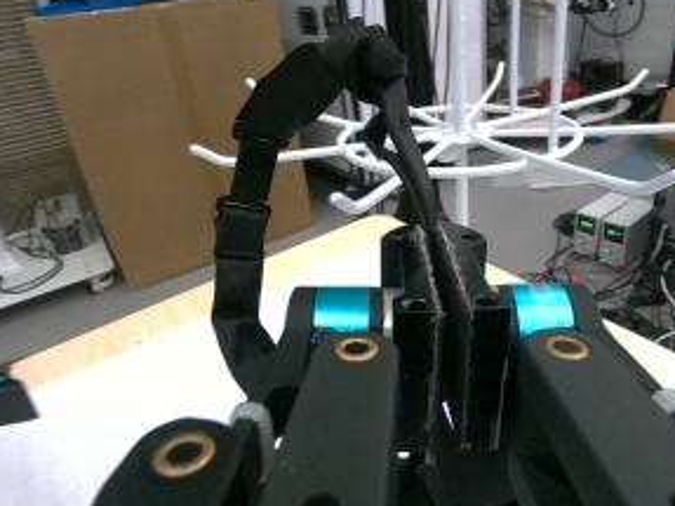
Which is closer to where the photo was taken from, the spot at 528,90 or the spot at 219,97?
the spot at 219,97

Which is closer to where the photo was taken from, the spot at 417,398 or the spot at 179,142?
the spot at 417,398

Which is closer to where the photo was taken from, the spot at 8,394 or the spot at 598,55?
the spot at 8,394

